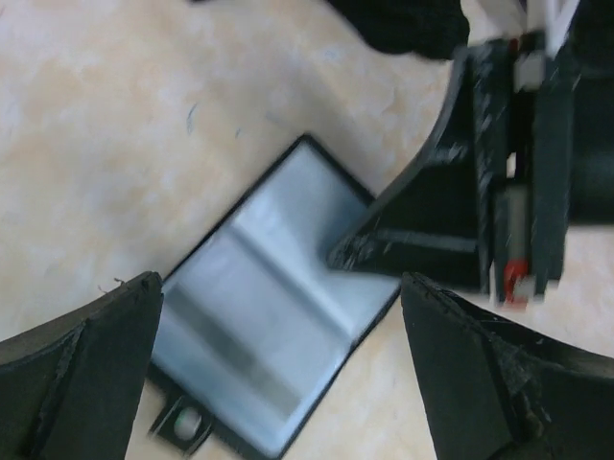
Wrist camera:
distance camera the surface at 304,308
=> 22.3 cm
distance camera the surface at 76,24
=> 21.5 cm
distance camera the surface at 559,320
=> 30.5 cm
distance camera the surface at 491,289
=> 17.7 cm
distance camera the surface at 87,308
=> 10.5 cm
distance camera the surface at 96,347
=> 9.4 cm
